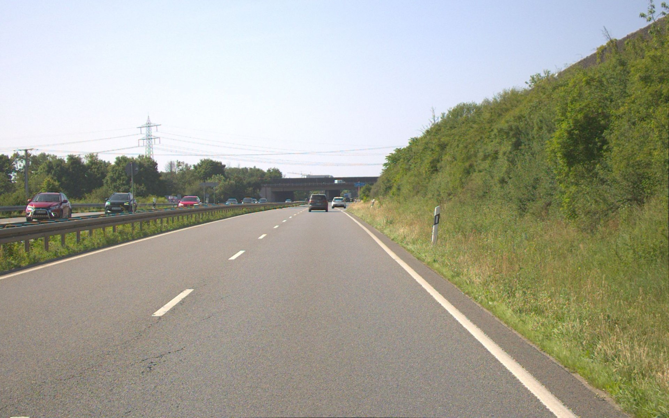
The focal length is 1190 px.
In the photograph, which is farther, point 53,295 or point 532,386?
point 53,295

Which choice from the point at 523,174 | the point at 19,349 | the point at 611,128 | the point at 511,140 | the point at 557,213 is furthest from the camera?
the point at 511,140

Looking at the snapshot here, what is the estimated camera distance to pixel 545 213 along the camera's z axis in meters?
33.3

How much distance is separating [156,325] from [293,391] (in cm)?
467

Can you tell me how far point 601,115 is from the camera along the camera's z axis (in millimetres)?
27506

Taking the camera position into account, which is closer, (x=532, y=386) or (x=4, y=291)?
(x=532, y=386)

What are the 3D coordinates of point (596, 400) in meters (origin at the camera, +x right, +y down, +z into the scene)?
(1.90, 1.39, 8.57)

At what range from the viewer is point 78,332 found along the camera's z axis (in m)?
12.7

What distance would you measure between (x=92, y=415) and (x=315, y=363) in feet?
9.00

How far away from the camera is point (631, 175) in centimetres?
2473

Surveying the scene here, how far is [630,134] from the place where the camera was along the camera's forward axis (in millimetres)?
24750

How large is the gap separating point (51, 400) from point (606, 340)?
4.75m

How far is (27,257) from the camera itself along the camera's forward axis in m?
26.4

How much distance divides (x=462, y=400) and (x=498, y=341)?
3390 mm

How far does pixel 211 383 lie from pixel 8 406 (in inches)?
64.8

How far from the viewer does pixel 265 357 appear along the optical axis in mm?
10967

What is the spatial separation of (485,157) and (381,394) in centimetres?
4862

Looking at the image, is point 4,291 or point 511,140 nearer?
point 4,291

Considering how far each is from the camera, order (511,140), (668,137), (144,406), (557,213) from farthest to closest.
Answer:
(511,140) → (557,213) → (668,137) → (144,406)

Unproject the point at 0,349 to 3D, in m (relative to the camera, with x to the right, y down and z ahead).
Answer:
(-3.14, 1.37, 11.31)

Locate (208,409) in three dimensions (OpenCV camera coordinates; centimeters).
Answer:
(-85, 140, 822)

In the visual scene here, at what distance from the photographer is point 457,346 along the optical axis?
1162 centimetres

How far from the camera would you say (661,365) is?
9.23m
